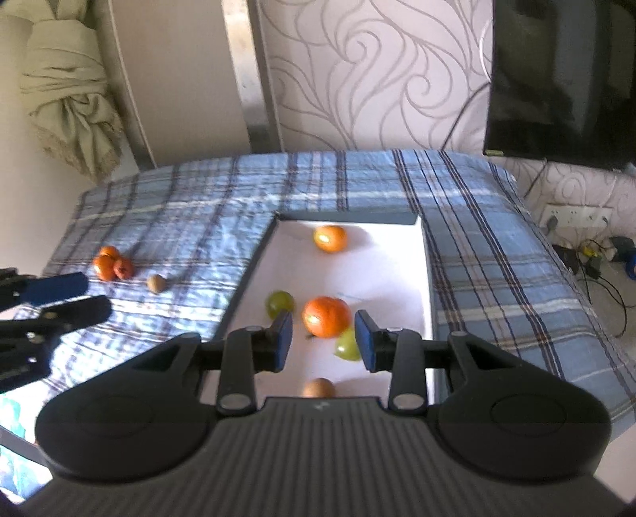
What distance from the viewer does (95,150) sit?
1.724 feet

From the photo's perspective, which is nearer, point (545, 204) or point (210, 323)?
point (210, 323)

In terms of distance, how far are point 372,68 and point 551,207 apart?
2.114 feet

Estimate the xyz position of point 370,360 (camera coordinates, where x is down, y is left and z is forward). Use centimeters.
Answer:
(4.0, -1.7, 9.6)

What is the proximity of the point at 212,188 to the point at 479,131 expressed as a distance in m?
0.592

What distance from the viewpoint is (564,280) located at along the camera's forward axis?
272 millimetres

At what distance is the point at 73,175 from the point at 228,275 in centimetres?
61.1

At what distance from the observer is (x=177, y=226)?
0.426m

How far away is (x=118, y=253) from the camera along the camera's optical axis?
37.3 cm

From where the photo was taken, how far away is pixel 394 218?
0.328 metres

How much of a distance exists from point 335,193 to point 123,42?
613 millimetres

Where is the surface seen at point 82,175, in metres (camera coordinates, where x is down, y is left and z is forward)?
(-0.178, 0.626, 0.564)

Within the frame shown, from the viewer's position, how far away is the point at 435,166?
465mm

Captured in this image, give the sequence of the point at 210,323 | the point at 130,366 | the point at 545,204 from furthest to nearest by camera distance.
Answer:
the point at 545,204 > the point at 210,323 > the point at 130,366

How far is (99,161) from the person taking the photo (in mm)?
546

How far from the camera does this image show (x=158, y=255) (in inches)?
14.83

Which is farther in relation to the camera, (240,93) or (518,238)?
(240,93)

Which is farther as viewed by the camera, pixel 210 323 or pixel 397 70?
pixel 397 70

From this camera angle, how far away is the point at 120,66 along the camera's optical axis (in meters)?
0.473

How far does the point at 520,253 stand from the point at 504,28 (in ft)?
1.382

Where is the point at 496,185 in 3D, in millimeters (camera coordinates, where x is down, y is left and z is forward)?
(-99, -295, 432)

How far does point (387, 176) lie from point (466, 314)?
27.6 centimetres

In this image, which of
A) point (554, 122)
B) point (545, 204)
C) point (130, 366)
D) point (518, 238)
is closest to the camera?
point (130, 366)
